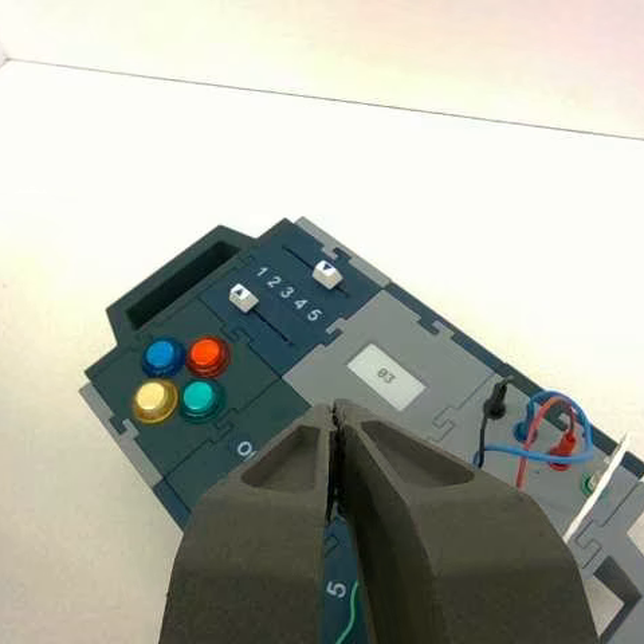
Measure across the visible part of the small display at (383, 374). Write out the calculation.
Actual size: about 4.6 cm
Opposite edges: (359, 354), (413, 399)
Size in pixels = sqrt((413 - 359)^2 + (399 - 354)^2) = 70 px
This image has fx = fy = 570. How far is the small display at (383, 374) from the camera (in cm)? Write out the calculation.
Depth = focal length * actual size / size in pixels = 570 * 4.6 / 70 = 37.5 cm
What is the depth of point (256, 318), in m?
0.41
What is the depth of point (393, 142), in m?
0.62
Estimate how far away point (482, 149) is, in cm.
58.8
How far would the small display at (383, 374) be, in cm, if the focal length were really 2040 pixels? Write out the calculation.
Depth = focal length * actual size / size in pixels = 2040 * 4.6 / 70 = 134.1 cm
